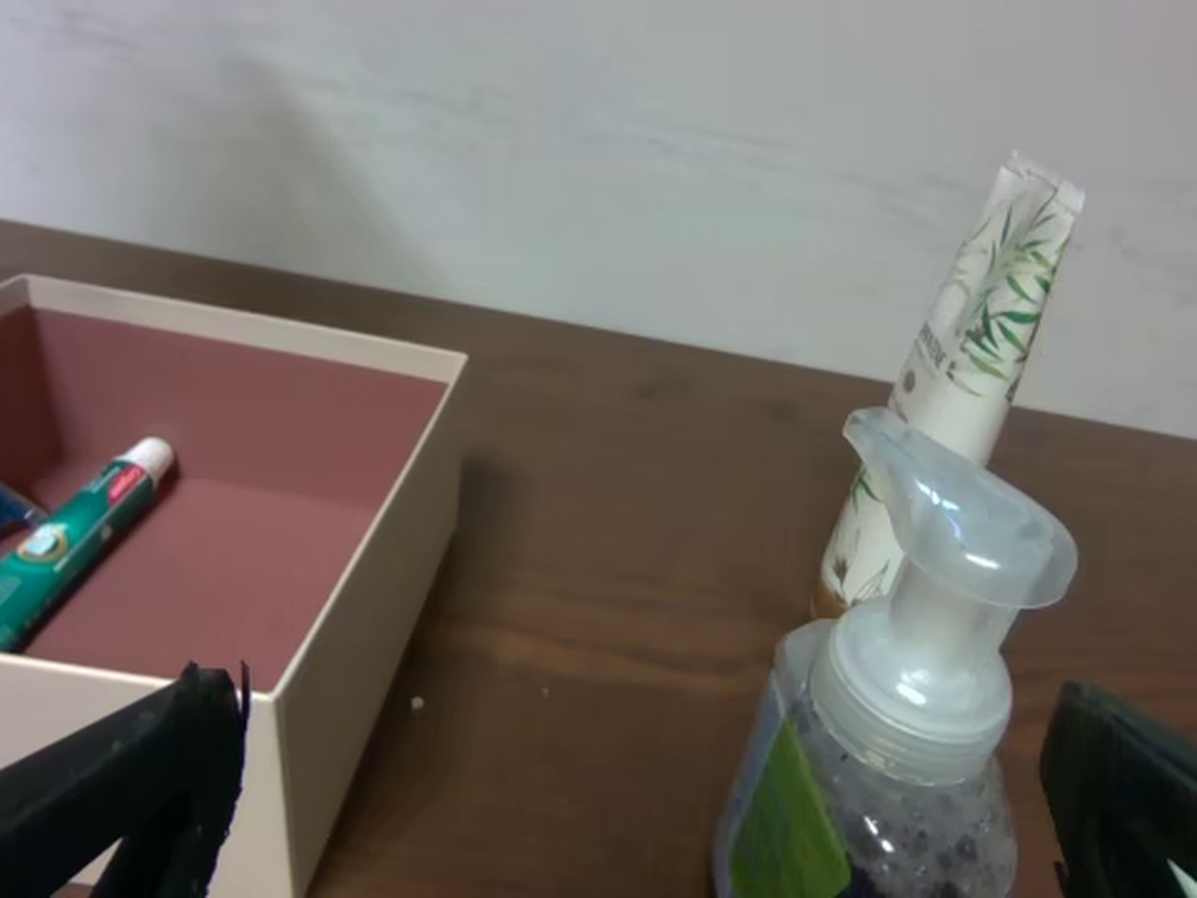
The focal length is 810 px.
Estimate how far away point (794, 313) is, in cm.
60.2
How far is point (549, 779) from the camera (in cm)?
27.8
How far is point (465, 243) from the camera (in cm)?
59.0
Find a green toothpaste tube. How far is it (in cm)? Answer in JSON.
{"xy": [13, 594], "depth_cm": 28.5}
